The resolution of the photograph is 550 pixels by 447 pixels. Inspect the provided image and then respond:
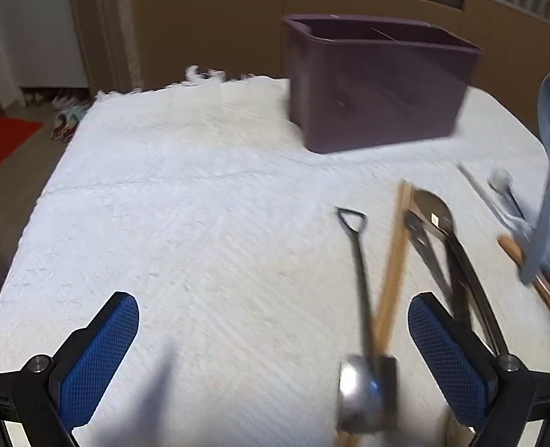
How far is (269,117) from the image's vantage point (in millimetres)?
316

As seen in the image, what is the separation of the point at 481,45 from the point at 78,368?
87.8cm

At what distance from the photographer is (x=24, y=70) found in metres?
1.323

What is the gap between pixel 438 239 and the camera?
21.3 cm

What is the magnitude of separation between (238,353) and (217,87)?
31.3 centimetres

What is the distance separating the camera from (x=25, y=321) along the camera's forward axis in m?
0.159

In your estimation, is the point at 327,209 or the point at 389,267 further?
the point at 327,209

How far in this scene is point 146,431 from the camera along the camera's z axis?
128 millimetres

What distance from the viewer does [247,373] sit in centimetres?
15.4

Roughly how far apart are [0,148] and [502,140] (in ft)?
6.490

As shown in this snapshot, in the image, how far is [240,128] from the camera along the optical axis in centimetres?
30.1

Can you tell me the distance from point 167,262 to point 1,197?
4.336 ft

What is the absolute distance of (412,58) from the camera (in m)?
0.220

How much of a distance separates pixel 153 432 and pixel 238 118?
28.3 cm

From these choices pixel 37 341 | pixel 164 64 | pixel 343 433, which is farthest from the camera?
pixel 164 64

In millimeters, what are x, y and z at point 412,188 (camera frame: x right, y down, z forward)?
(113, -27, 246)

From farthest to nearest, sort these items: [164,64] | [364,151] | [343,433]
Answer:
[164,64] > [364,151] > [343,433]

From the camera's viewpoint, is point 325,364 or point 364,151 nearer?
point 325,364

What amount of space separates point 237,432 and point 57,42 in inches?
69.00

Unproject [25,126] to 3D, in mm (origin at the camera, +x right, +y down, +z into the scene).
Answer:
(-1408, -518, 1332)

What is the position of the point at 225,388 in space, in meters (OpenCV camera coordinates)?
(-0.025, 0.085, 0.148)

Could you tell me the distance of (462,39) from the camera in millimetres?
251

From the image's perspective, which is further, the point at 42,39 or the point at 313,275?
the point at 42,39
